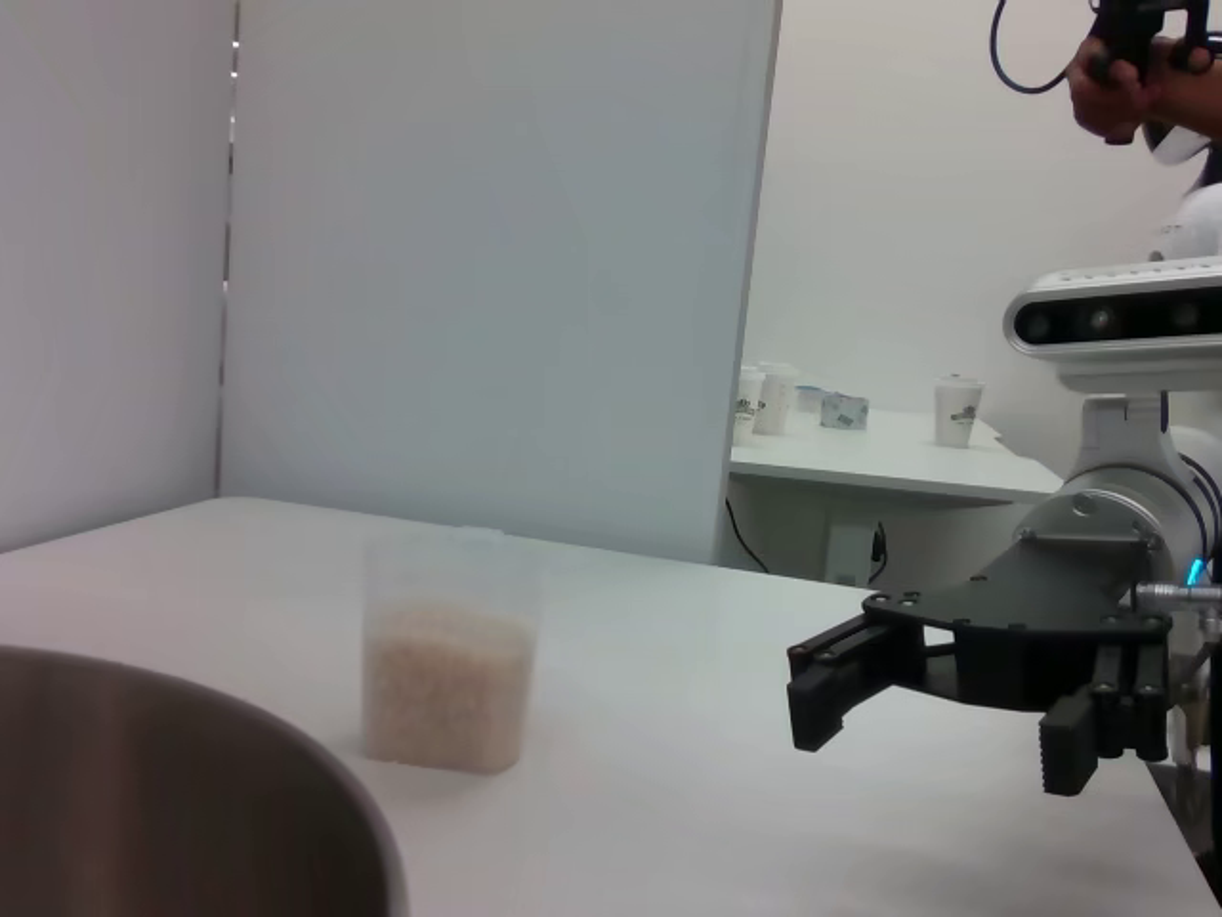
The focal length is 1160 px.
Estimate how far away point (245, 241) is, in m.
0.871
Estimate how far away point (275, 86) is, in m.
0.847
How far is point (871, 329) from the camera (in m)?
2.483
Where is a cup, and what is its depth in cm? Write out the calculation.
Position in the image: (451, 593)
Edge pixels: (363, 647), (533, 652)
Size in pixels = sqrt((533 - 363)**2 + (652 - 647)**2) = 170 px
Real size ~ 6.1 cm
Depth = focal length * real size / size in pixels = 1160 * 6.1 / 170 = 41.6 cm
